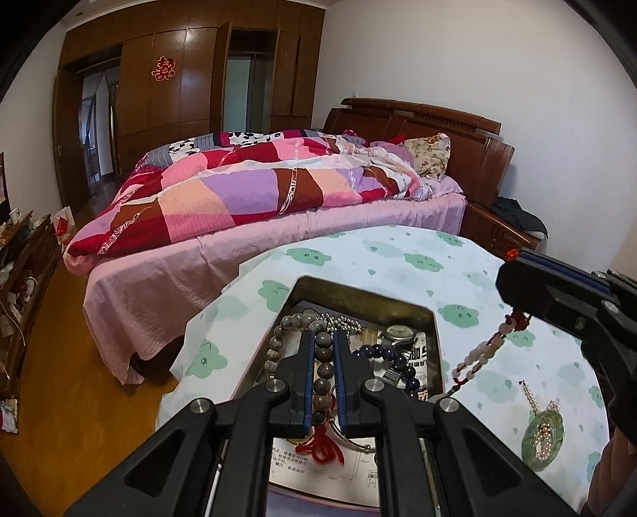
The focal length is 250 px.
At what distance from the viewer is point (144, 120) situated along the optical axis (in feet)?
6.029

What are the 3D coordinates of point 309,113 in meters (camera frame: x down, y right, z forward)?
(-2.296, -0.172, 2.944)

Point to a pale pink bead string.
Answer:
(477, 358)

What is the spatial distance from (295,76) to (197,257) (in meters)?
3.157

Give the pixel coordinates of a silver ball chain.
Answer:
[342,321]

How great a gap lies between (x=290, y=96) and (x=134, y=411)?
3.524 m

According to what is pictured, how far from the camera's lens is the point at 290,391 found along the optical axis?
0.076m

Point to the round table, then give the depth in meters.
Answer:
(398, 254), 0.390 meters

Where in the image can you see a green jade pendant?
[543,437]

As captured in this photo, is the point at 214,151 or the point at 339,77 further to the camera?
the point at 339,77

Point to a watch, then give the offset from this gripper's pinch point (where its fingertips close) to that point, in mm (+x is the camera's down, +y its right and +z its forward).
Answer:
[398,332], offset (25, 79, 107)

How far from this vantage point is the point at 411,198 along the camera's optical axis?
3.830 feet

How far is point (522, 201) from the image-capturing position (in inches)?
47.58

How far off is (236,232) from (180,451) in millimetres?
714

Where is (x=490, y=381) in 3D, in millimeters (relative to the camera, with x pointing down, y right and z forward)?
(121, 190, 207)

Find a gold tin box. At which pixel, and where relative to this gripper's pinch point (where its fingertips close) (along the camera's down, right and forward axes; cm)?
(360, 296), offset (-1.1, 4.1, 12.1)

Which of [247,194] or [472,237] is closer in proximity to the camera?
[247,194]

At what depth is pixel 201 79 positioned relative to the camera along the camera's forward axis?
76.27 inches

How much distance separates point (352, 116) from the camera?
2151 mm

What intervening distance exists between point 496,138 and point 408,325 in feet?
5.907

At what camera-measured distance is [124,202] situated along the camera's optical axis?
0.727 m

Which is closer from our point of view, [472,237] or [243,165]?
[243,165]

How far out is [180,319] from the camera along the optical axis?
0.671 meters
